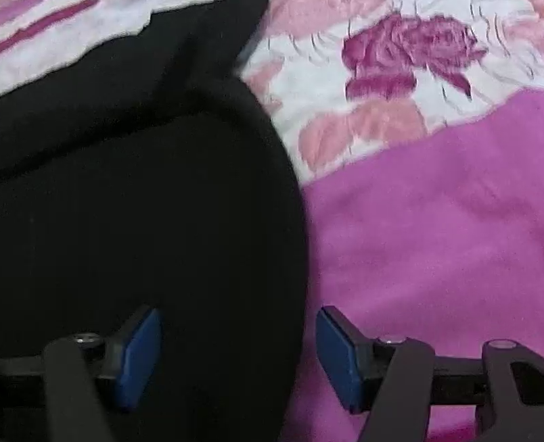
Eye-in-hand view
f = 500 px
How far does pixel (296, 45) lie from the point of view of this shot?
32.4 cm
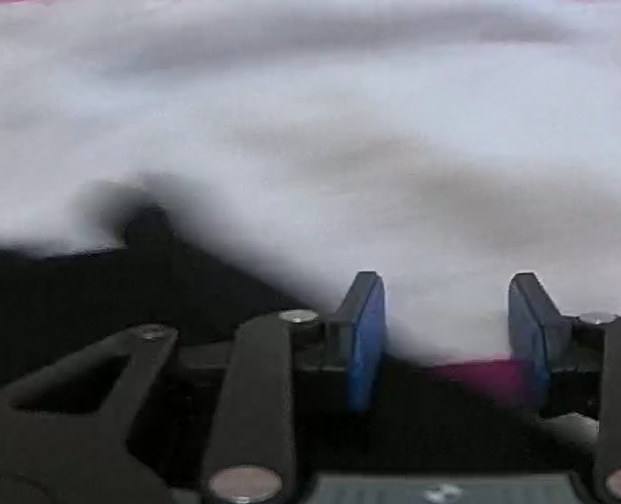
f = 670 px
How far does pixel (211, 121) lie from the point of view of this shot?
23.2 cm
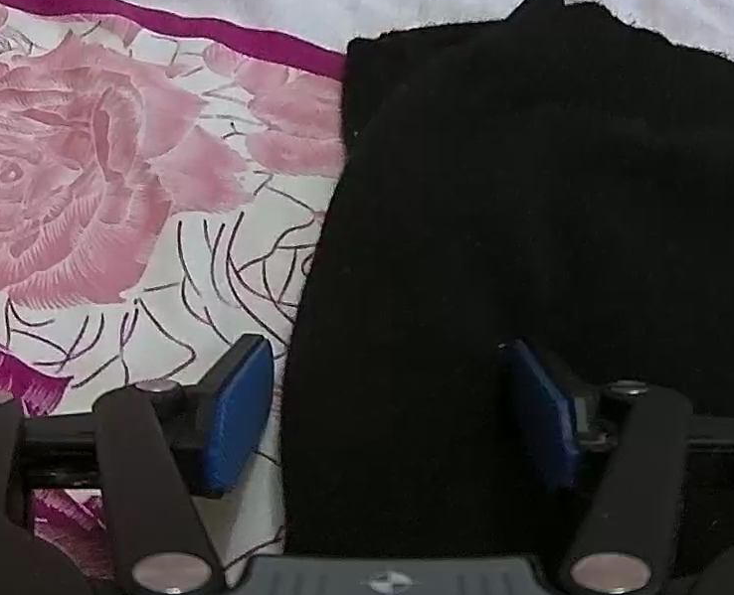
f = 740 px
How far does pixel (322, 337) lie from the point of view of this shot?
16.3 cm
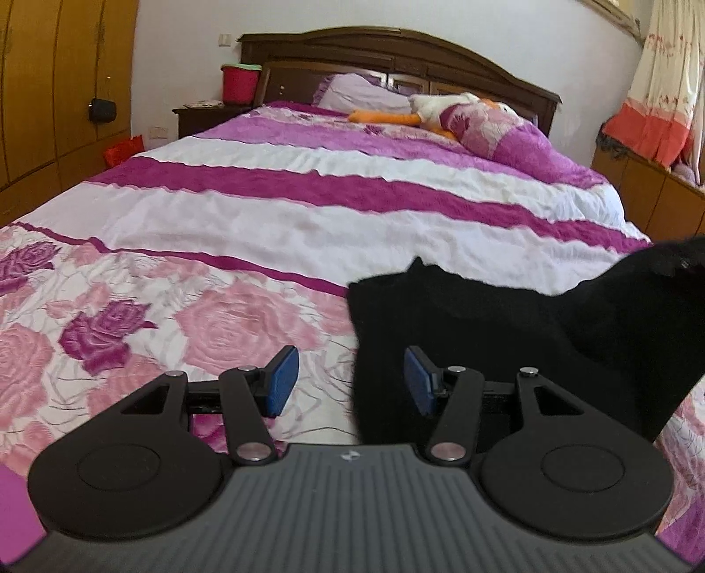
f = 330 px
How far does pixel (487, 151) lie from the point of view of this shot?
103.9 cm
